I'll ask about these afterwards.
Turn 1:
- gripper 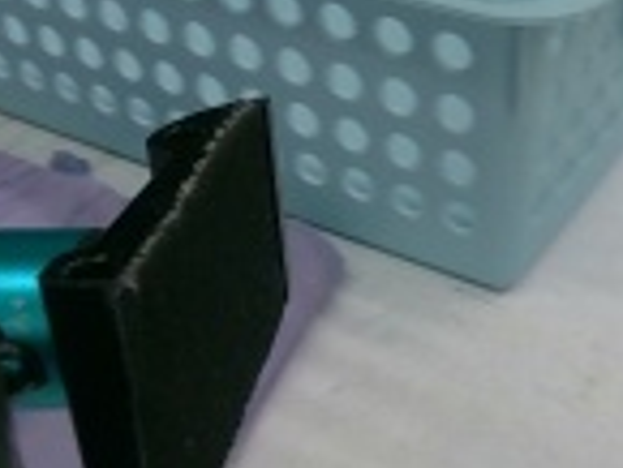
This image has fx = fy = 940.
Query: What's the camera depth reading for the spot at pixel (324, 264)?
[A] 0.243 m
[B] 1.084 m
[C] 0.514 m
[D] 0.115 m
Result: [A] 0.243 m
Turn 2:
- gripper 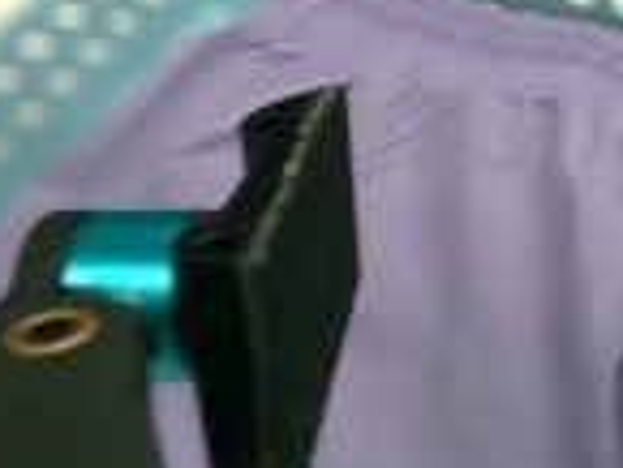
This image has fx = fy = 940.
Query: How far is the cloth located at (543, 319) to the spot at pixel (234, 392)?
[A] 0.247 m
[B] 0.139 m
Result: [B] 0.139 m
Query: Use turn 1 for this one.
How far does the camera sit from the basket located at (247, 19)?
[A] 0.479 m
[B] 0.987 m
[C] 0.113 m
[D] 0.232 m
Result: [D] 0.232 m
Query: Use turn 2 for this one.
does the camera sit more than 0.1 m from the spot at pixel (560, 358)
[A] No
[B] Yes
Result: [B] Yes
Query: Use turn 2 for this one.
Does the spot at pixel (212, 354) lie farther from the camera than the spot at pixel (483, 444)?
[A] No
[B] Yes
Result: [A] No
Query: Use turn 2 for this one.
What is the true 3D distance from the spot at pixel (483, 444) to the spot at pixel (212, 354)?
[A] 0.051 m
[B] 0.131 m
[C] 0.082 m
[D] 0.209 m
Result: [B] 0.131 m
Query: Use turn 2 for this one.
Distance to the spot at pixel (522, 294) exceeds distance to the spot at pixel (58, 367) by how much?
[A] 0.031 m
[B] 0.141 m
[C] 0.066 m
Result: [B] 0.141 m
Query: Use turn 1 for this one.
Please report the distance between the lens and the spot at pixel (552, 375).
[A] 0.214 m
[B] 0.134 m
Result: [A] 0.214 m
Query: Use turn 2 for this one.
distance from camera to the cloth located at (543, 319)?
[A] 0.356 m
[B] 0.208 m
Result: [B] 0.208 m
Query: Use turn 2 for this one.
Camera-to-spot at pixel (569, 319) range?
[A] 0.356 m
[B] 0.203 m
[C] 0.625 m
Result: [B] 0.203 m
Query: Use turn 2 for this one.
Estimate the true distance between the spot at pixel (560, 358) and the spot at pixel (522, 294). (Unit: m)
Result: 0.019 m
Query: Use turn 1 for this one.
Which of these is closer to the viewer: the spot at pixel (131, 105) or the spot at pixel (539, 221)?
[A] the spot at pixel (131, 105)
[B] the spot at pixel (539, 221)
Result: [B] the spot at pixel (539, 221)
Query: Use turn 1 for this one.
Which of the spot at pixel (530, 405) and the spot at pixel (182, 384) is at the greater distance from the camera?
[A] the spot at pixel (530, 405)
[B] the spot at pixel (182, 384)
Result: [A] the spot at pixel (530, 405)
